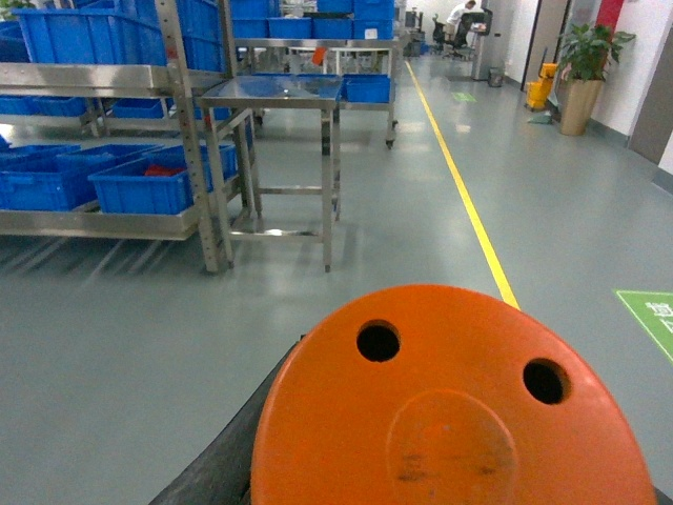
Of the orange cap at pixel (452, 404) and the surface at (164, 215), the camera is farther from the surface at (164, 215).
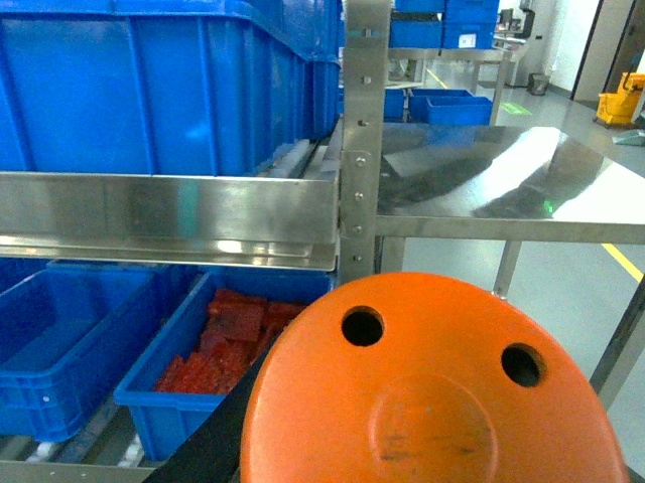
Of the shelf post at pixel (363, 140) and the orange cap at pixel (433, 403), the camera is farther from the shelf post.
